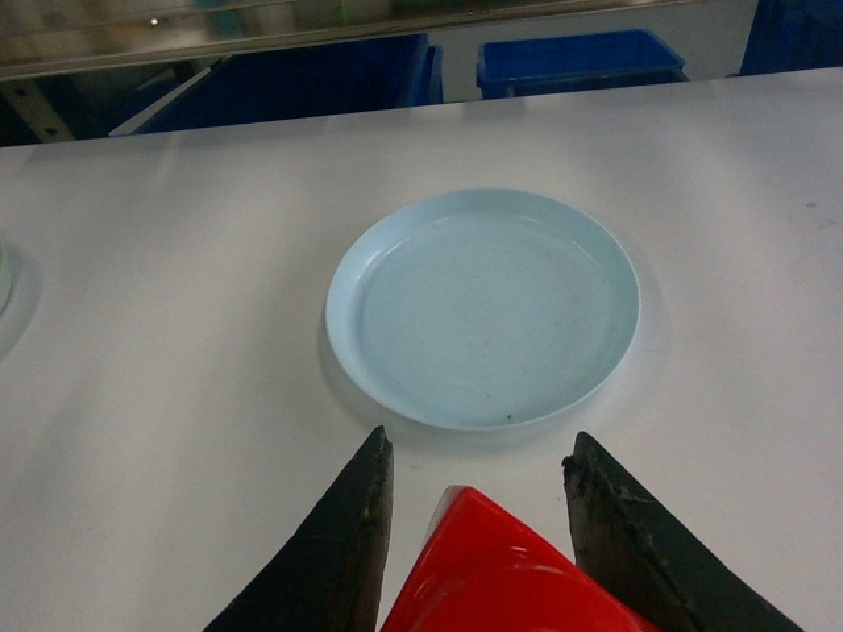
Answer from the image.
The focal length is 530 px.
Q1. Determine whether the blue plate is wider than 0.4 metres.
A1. no

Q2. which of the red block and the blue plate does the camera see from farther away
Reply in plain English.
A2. The blue plate sits farther back.

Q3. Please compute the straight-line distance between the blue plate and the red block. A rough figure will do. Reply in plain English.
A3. I get 0.26 metres.

